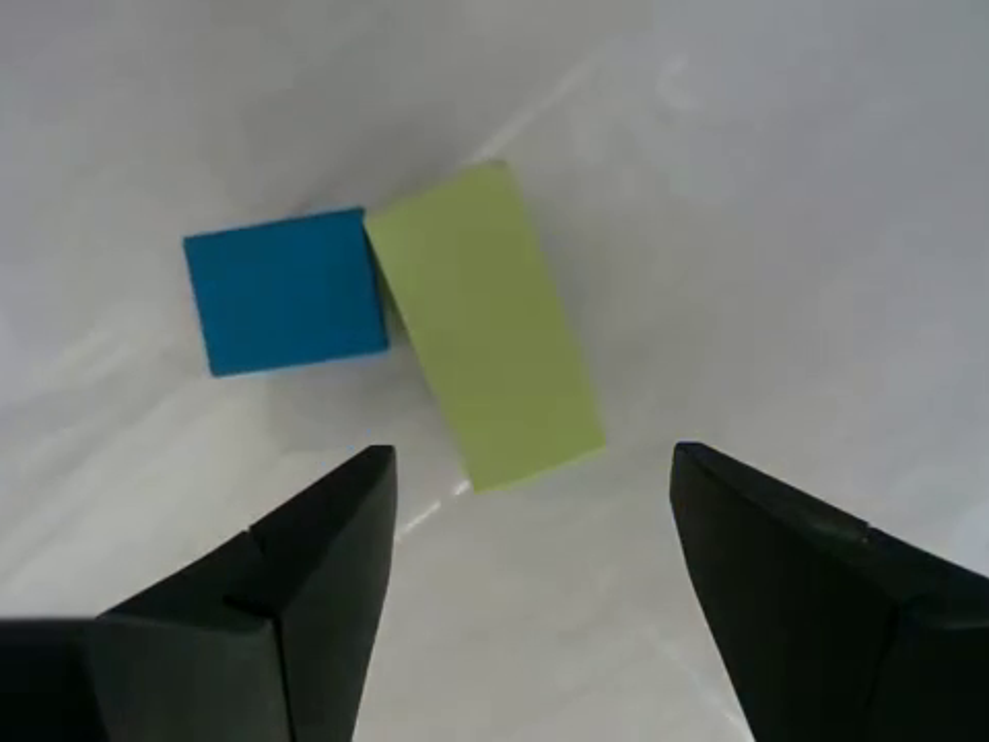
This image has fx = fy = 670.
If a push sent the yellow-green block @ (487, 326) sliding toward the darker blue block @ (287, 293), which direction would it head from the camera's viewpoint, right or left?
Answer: left
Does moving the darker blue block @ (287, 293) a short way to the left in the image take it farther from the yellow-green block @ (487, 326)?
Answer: yes
